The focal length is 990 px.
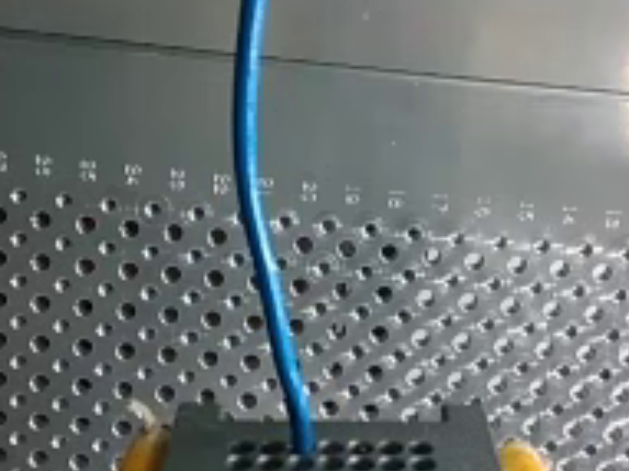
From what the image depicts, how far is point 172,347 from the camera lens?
1.540 feet

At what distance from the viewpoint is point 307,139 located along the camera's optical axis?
448 millimetres

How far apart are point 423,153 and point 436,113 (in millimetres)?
18

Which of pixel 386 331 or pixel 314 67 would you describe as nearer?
pixel 314 67

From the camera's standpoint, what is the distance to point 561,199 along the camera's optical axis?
0.454 meters

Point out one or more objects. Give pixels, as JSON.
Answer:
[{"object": "cable", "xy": [255, 149]}]

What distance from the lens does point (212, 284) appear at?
0.464 m

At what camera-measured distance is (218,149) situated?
449 mm

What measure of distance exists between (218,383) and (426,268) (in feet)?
0.373

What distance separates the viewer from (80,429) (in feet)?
1.578

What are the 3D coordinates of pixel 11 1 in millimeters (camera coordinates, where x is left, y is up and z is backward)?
(129, 99, -434)

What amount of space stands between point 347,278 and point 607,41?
15.4 centimetres

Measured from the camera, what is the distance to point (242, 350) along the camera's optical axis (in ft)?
1.540

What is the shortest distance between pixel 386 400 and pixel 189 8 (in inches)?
7.93

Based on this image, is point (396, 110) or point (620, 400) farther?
point (620, 400)

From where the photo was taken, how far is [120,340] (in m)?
0.468

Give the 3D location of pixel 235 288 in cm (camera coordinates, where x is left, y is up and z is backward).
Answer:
(3.7, -2.5, -46.2)
